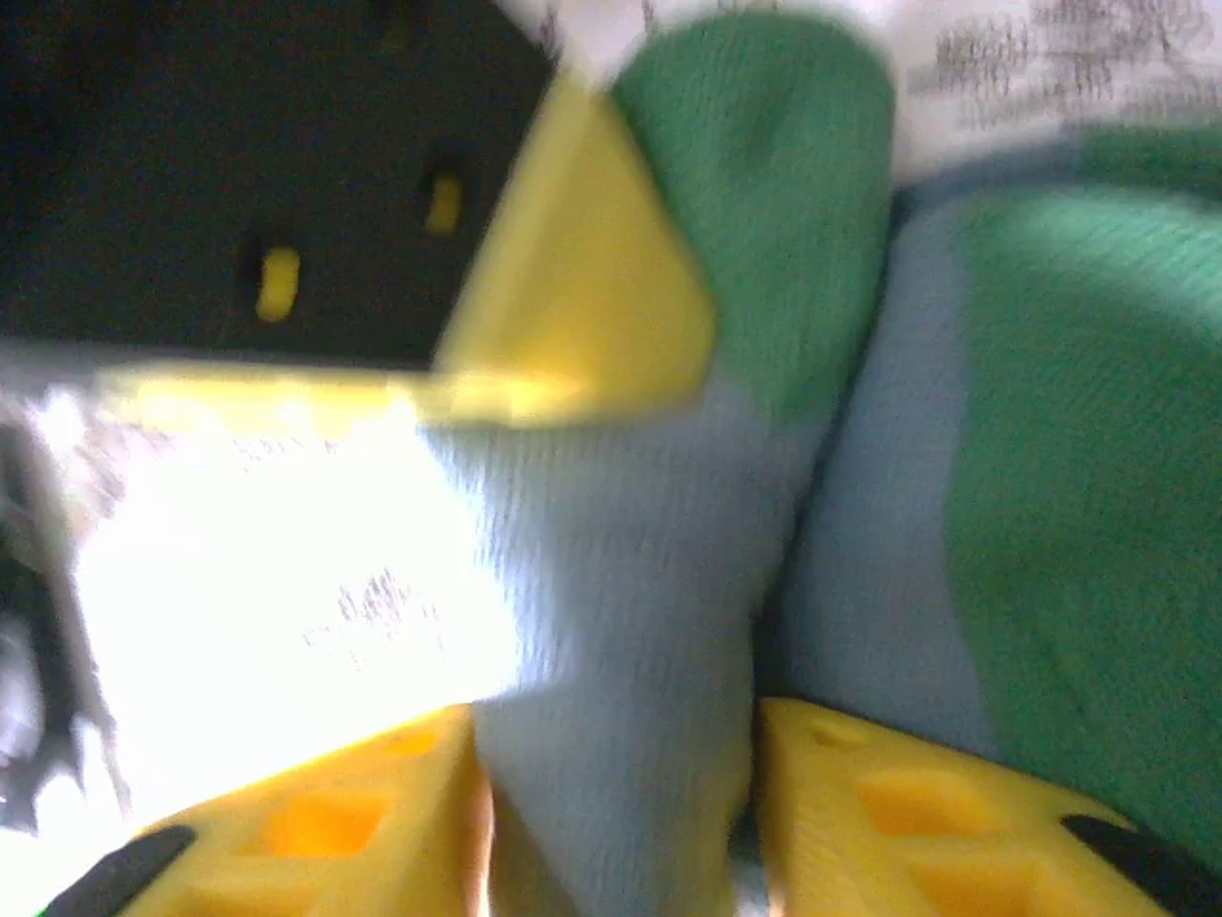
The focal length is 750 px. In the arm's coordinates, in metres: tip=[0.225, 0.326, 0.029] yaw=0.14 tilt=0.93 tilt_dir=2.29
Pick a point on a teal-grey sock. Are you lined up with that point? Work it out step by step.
Teal-grey sock: at (631, 631)
Spot straight below the gripper: (626, 742)
Gap right in the image ≈ 0.012 m
Gap up in the image ≈ 0.012 m
Image right, in the arm's axes = (cos(yaw), sin(yaw)) = (cos(0.14), sin(0.14)) = (0.990, 0.140)
Image up, in the arm's axes = (-sin(yaw), cos(yaw)) = (-0.140, 0.990)
Move = gap right × image right + gap up × image up = 0.012 × (0.990, 0.140) + 0.012 × (-0.140, 0.990) = (0.010, 0.014) m
Goal = tip + move = (0.225, 0.326) + (0.010, 0.014) = (0.235, 0.340) m
Length of the move = √(0.010² + 0.014²) = 0.017 m
Lined up (within 0.02 m)? 0.017 < 0.02, so yes
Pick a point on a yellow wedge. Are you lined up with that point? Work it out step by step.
Yellow wedge: at (573, 287)
Spot straight below the gripper: (626, 742)
Gap right in the image ≈ 0.015 m, after correcting for the viewing angle (in raw pixels, the point is left of the landing spot)
Gap up in the image ≈ 0.045 m
Image right, in the arm's axes = (cos(yaw), sin(yaw)) = (cos(0.14), sin(0.14)) = (0.990, 0.140)
Image up, in the arm's axes = (-sin(yaw), cos(yaw)) = (-0.140, 0.990)
Move = gap right × image right + gap up × image up = 0.015 × (0.990, 0.140) + 0.045 × (-0.140, 0.990) = (0.009, 0.047) m
Goal = tip + move = (0.225, 0.326) + (0.009, 0.047) = (0.234, 0.373) m
Length of the move = √(0.009² + 0.047²) = 0.048 m
Lined up (within 0.02 m)? 0.048 ≥ 0.02, so no
